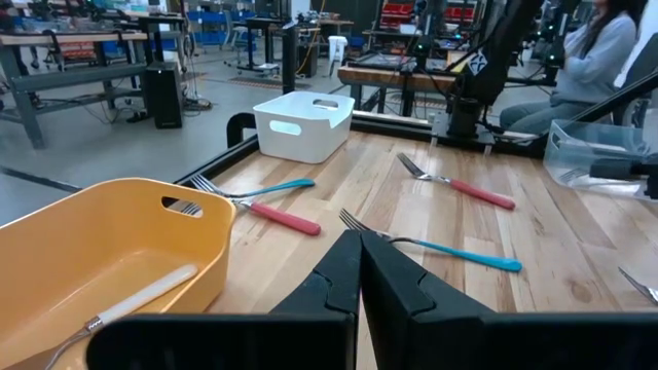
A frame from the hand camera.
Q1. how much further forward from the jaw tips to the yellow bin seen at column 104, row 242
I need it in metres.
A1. 0.174

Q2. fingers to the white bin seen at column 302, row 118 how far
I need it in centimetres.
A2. 44.3

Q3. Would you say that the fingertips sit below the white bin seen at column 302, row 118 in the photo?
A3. Yes

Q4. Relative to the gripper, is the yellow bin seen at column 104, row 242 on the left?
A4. Yes

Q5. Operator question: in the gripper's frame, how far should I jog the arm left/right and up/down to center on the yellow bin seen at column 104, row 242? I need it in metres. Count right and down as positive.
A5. (-0.222, 0.096)

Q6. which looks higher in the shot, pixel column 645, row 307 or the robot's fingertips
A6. The robot's fingertips

